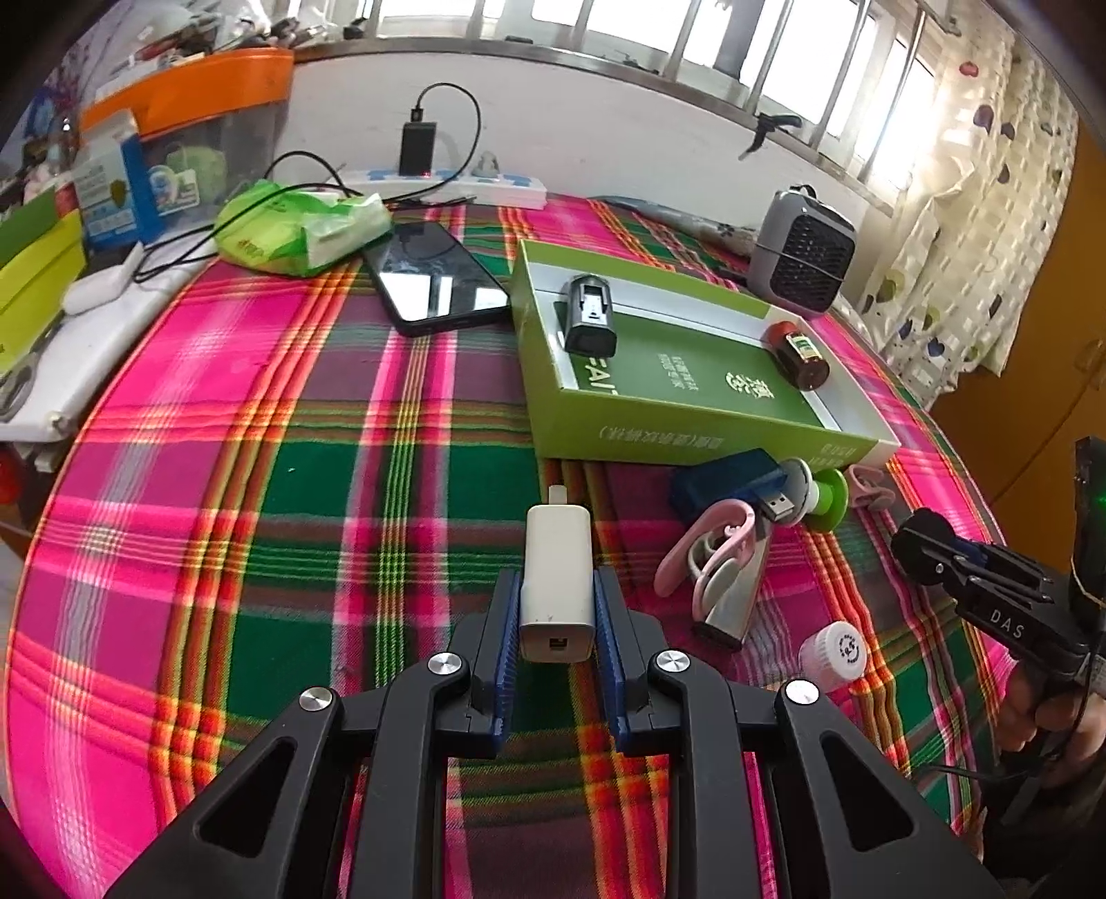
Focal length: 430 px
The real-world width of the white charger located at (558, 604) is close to 0.018 m.
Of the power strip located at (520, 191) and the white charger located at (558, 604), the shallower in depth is the white charger.
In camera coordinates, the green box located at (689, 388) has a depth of 0.230 m.
